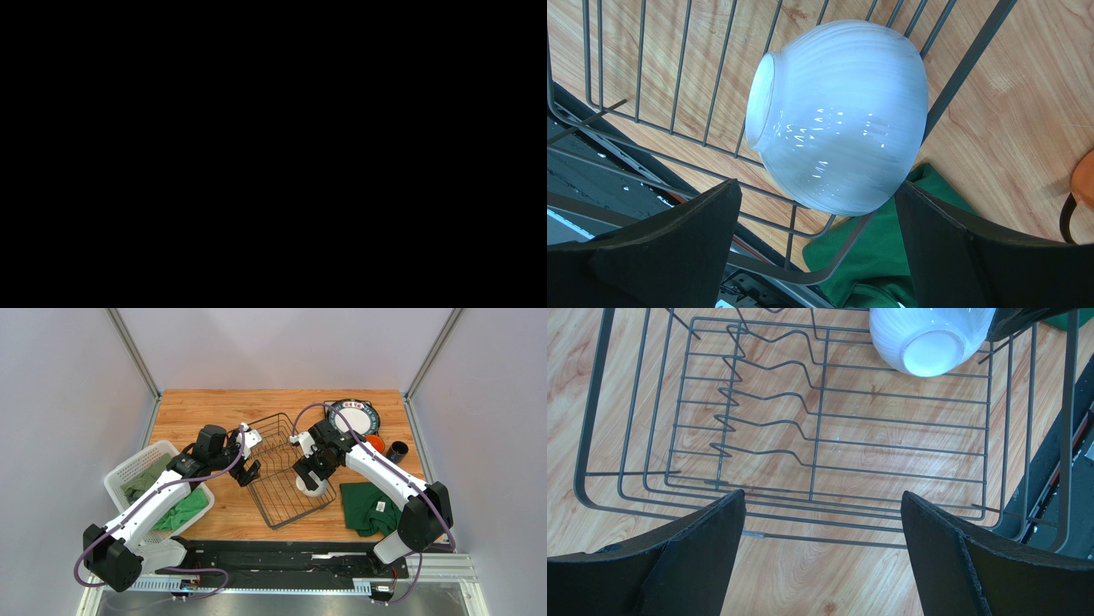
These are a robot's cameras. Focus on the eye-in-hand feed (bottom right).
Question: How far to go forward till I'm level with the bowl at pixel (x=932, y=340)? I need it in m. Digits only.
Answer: 0.156

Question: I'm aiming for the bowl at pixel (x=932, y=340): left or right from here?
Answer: right

